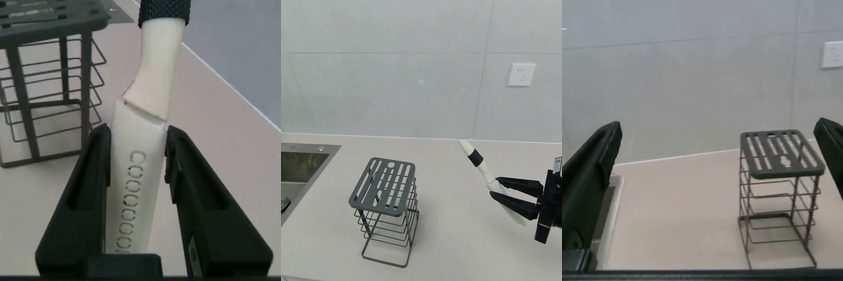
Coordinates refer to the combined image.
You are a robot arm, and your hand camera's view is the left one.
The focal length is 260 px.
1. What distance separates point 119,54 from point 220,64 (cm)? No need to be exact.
Best guess: 23 cm.
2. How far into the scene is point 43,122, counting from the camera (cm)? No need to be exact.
Looks like 37 cm.
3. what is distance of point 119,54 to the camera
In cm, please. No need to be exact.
Close to 52 cm.
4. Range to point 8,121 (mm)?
It's about 358 mm away.
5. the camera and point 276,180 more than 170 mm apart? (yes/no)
yes
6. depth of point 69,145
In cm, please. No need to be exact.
It's roughly 36 cm from the lens.
